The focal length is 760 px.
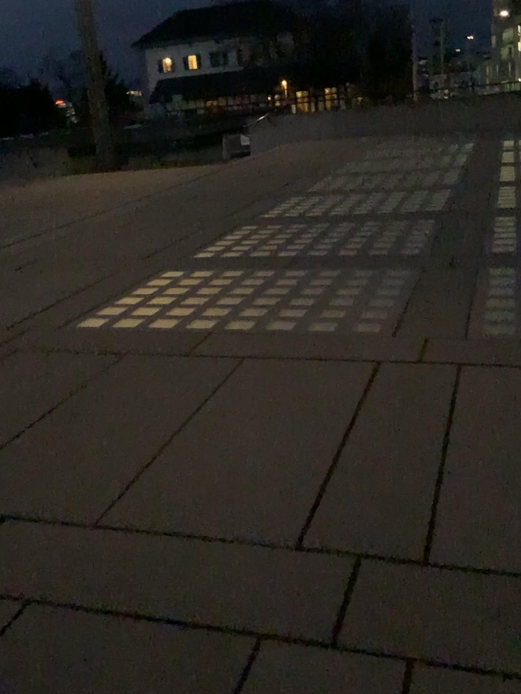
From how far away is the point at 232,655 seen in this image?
80.8 inches

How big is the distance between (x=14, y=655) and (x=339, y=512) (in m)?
1.11

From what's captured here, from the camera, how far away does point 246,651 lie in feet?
6.76

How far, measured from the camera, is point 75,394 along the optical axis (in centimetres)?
390

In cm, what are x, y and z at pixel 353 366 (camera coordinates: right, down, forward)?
(48, 10, 395)

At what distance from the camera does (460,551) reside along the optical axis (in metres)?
2.36

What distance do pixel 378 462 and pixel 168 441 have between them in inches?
36.4

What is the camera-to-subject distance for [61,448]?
3.32m

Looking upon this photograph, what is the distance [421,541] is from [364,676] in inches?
23.6

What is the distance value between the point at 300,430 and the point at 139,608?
4.05 ft

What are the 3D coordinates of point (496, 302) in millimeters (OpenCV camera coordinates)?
(1453, -277, 4714)

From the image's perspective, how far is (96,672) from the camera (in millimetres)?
2038

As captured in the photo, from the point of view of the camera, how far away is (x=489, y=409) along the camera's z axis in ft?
10.8

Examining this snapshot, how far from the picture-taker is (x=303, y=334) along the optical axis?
452cm

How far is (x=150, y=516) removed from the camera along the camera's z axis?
8.98 ft

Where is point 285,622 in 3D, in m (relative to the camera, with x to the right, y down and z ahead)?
(0.07, 0.76, 2.15)
